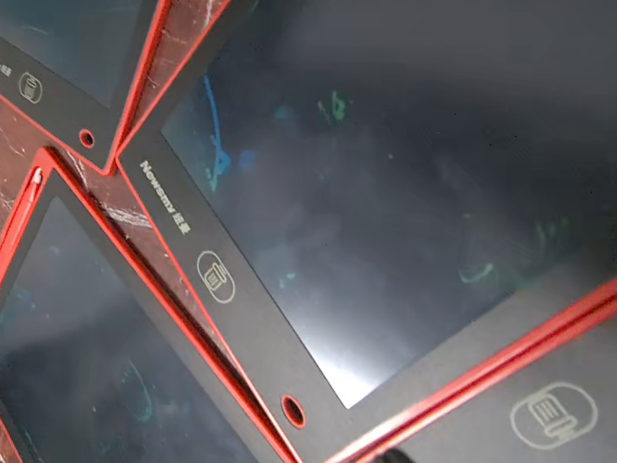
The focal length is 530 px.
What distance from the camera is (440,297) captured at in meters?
0.176

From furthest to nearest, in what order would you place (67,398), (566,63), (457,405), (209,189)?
(67,398) → (209,189) → (457,405) → (566,63)

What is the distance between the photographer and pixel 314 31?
18.3cm

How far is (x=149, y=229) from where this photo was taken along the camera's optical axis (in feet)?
0.749

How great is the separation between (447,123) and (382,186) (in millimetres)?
26

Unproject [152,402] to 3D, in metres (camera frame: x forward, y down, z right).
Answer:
(0.230, 0.070, -0.069)

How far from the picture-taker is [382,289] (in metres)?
0.183

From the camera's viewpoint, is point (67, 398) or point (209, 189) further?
point (67, 398)

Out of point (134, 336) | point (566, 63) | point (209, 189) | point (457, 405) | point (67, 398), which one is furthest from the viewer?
point (67, 398)

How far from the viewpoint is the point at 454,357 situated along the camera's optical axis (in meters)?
0.176

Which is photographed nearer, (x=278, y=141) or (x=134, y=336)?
(x=278, y=141)

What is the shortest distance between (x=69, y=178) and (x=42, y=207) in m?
0.026

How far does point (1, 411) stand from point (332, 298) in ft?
0.718

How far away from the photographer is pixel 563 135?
0.159 metres

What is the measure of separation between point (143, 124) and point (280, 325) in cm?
9.7

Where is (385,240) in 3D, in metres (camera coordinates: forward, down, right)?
(0.180, 0.002, 0.022)

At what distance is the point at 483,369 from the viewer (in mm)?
173

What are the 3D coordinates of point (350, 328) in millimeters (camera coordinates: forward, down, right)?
(188, 29, 11)

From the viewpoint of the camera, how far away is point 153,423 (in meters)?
0.231

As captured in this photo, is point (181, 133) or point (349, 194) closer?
point (349, 194)

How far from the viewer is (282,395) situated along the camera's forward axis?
0.202m

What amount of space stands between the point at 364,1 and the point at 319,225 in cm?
7.0

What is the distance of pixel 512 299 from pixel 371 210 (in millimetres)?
44
